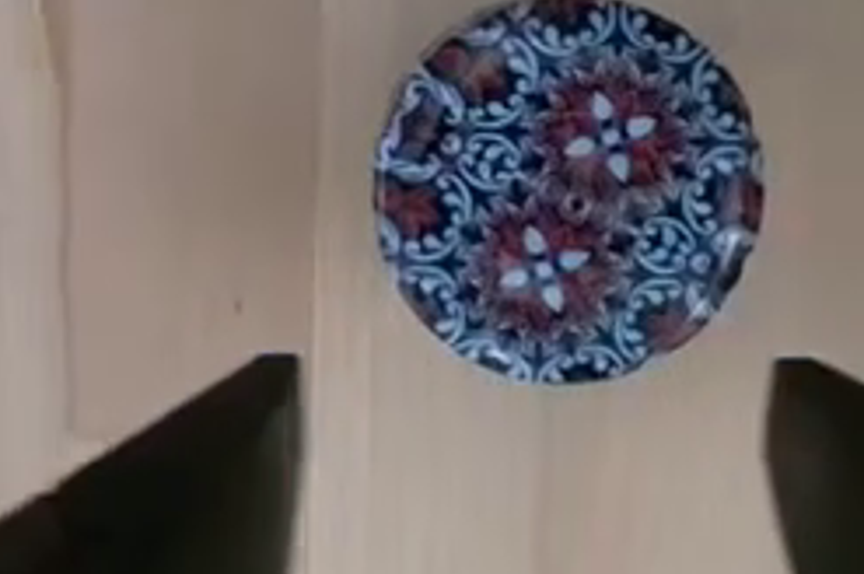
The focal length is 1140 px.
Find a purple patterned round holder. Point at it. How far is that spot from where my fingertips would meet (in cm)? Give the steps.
Where the fingertips would meet: pixel (531, 406), depth ≈ 11.0 cm
Purple patterned round holder: pixel (571, 194), depth ≈ 17.5 cm
Forward = object depth - fingertip depth = 17.5 - 11.0 = 6.5 cm
Right of the fingertips ≈ 1.2 cm
Down from the fingertips ≈ -2.1 cm
Distance = √(forward² + right² + down²) = √(6.5² + 1.2² + (-2.1)²) = 6.9 cm
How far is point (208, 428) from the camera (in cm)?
8.6
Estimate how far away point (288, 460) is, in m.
0.098
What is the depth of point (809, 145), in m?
0.217
